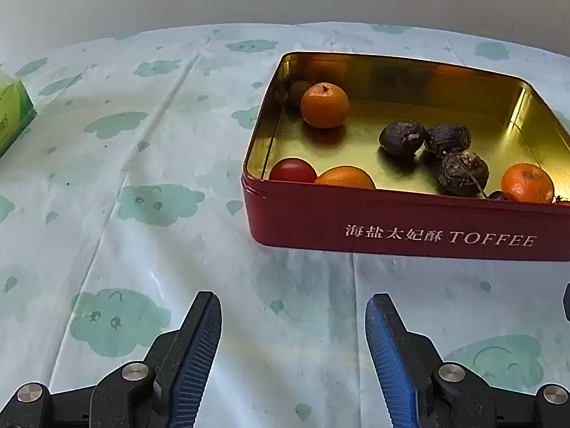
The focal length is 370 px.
In a Ken Burns effect going from the green tissue pack to the orange at 324,103, does the view drift left or right?
A. right
B. left
A.
If the green tissue pack were pushed sideways until it fit snugly against the red fruit at 290,169, which way would it travel in the photo, right or left?
A. right
B. left
A.
Does a band rising from the image's bottom edge touch the red fruit at 290,169 before it touches the green tissue pack?
A. yes
B. no
A.
